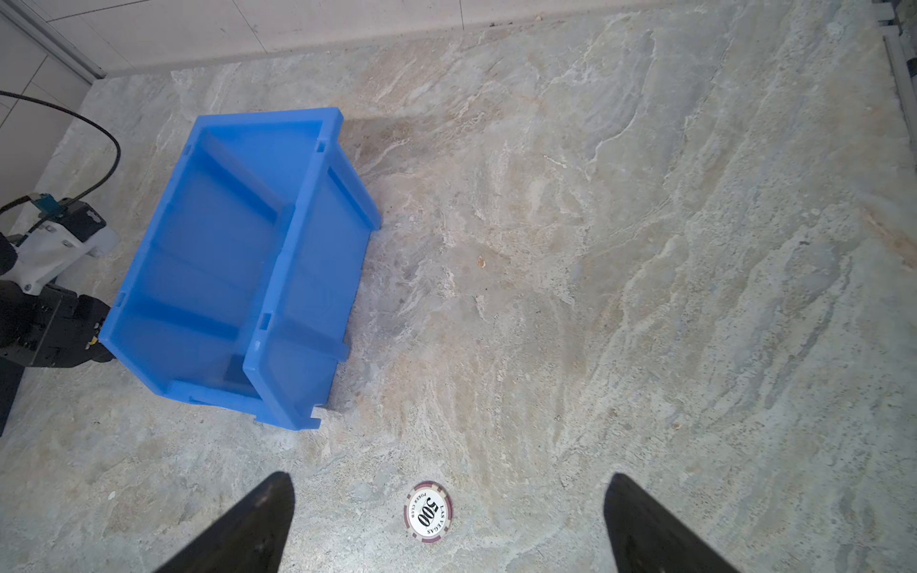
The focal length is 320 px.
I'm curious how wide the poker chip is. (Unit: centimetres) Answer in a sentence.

My estimate is 4.0 cm.

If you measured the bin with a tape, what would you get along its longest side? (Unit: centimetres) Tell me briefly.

About 25.7 cm, I think.

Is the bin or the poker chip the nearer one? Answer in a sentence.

The poker chip is the nearer one.

